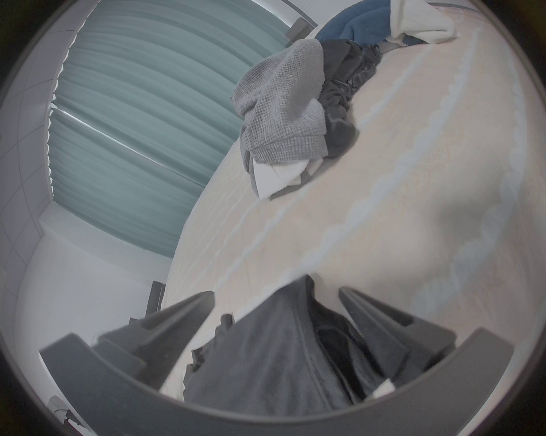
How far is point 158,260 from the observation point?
6.562ft

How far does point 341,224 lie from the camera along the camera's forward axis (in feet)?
0.37

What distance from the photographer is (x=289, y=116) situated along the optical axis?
0.388ft

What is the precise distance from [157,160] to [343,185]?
67.56 inches

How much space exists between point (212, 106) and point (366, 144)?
138.8 centimetres

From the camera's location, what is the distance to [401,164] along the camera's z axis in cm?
8.8

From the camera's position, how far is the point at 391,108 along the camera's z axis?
0.350ft

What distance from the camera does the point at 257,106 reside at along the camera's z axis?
12.5 centimetres

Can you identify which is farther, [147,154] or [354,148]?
[147,154]

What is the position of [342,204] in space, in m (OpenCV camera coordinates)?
(0.061, -0.012, 0.120)

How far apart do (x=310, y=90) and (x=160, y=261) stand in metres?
2.80

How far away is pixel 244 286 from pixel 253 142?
0.17 metres

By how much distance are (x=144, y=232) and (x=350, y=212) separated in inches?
98.06

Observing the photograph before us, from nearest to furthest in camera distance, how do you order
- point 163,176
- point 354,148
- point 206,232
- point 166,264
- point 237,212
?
point 354,148, point 237,212, point 206,232, point 163,176, point 166,264

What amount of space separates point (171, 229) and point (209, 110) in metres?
1.57

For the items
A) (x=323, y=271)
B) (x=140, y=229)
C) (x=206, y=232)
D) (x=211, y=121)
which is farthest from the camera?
(x=140, y=229)

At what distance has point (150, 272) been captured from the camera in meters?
1.80

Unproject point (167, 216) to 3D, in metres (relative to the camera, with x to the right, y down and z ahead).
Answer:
(-1.346, -0.029, 1.638)

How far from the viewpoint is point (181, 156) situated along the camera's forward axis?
123.7cm

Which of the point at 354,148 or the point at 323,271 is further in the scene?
the point at 354,148

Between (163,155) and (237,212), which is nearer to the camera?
(237,212)

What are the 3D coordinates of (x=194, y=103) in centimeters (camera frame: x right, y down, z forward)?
(-66.1, -97.4, 95.6)

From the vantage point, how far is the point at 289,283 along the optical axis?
0.424ft
